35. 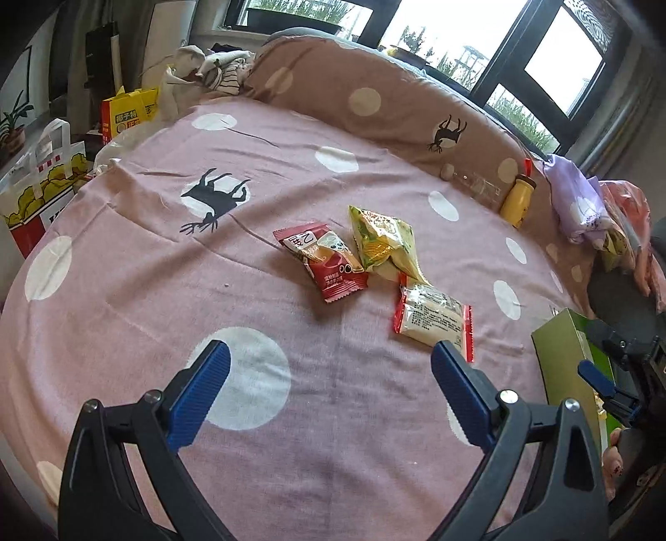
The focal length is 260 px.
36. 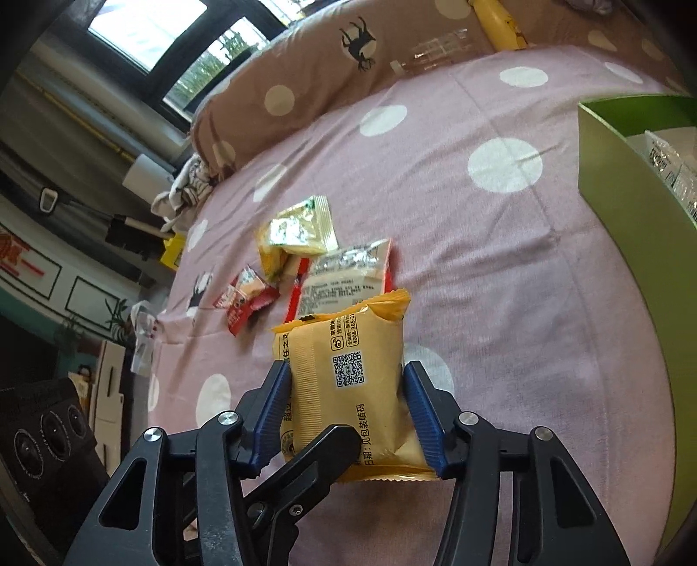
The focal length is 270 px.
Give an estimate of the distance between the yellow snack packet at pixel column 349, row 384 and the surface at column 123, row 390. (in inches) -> The 3D distance between the yellow snack packet at pixel column 349, row 384 and the surface at column 123, row 390 comes to 87.4 inches.
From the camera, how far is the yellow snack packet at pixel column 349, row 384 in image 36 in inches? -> The camera sees the yellow snack packet at pixel column 349, row 384 in image 36 at a depth of 4.2 inches.
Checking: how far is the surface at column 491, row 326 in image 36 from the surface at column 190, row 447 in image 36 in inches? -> The real-world distance between the surface at column 491, row 326 in image 36 and the surface at column 190, row 447 in image 36 is approximately 6.0 inches.
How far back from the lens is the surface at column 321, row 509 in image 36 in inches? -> The distance between the camera and the surface at column 321, row 509 in image 36 comes out to 5.3 inches.
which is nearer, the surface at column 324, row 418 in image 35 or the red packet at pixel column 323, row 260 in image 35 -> Depth-wise, of the surface at column 324, row 418 in image 35 and the red packet at pixel column 323, row 260 in image 35, the nearer is the surface at column 324, row 418 in image 35.
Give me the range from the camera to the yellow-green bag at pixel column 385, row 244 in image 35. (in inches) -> The range from the camera to the yellow-green bag at pixel column 385, row 244 in image 35 is 9.2 inches.
